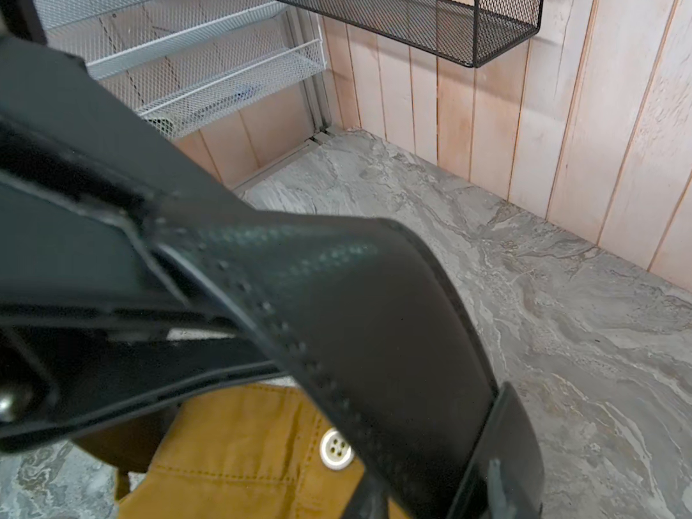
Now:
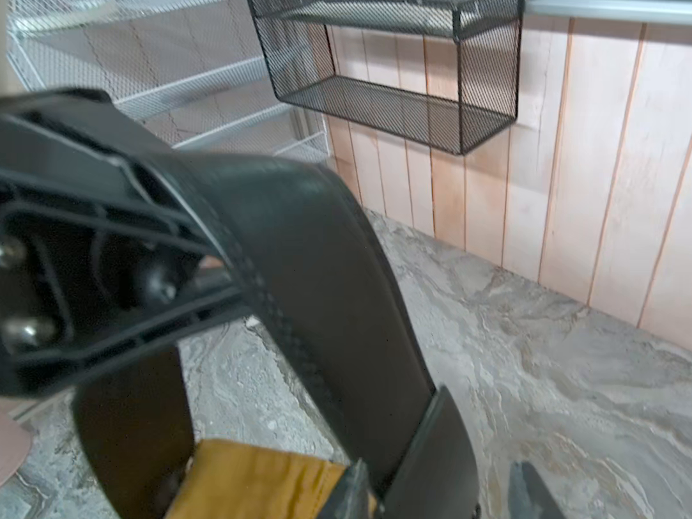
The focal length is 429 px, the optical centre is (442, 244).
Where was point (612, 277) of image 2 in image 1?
[626, 217]
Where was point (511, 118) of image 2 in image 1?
[532, 29]
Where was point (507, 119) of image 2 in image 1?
[527, 29]
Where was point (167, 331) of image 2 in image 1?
moved
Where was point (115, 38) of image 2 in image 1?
out of view
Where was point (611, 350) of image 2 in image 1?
[618, 293]
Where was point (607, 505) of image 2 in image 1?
[604, 448]
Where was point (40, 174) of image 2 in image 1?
moved
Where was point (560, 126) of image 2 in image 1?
[587, 41]
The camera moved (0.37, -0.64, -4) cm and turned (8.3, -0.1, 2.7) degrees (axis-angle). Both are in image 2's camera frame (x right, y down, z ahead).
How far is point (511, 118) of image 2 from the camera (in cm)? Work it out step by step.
In image 1: (532, 29)
Lens distortion: small, but non-square pixels can throw off triangulation
Estimated depth ≈ 49.7 cm
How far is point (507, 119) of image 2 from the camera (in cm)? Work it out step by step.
In image 1: (527, 29)
Lens distortion: small, but non-square pixels can throw off triangulation
Estimated depth ≈ 49.7 cm
